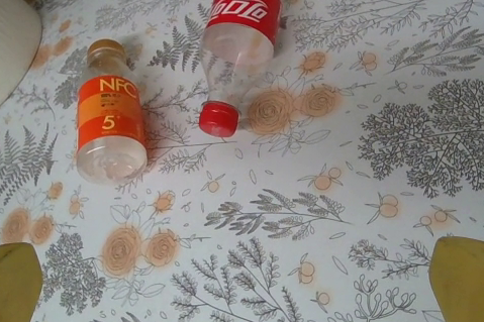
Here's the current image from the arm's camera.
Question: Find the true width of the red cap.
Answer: 3cm

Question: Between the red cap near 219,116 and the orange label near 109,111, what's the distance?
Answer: 10cm

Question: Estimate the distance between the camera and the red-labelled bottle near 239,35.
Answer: 32cm

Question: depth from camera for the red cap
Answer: 30cm

